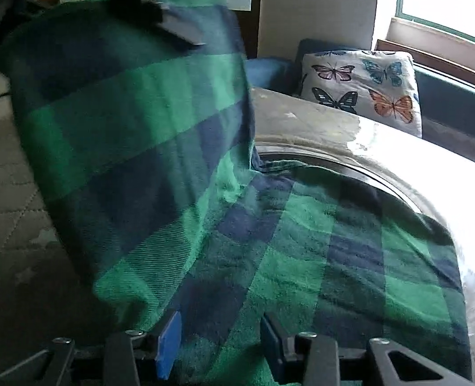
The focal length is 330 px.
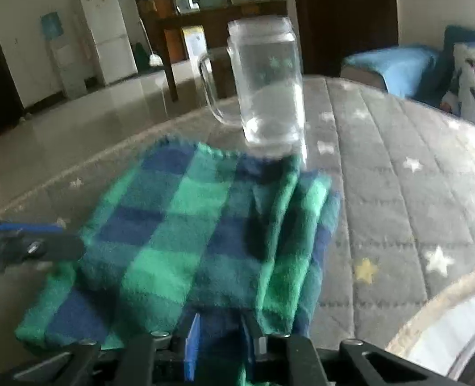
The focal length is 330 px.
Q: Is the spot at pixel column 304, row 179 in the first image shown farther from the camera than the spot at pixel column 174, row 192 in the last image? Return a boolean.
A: True
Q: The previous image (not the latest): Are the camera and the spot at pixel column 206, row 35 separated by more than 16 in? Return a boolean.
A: False
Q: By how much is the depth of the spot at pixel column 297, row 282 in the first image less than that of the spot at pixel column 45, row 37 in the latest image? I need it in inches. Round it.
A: 137
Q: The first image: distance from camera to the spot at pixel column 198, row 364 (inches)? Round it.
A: 6
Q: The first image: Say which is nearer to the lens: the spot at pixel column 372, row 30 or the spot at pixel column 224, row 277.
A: spot at pixel column 224, row 277
